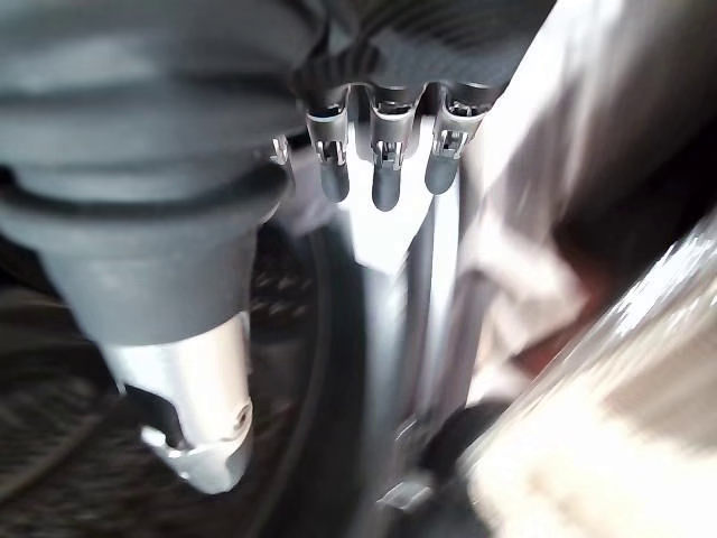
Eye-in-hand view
The camera's distance to the surface at (685,334) comes out to 18.3 cm.
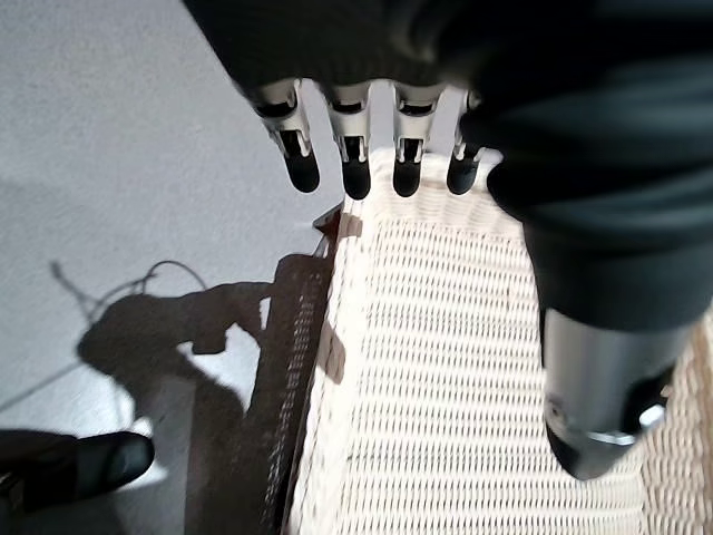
The camera's distance to the surface at (183,371) comes out to 50.0 cm.
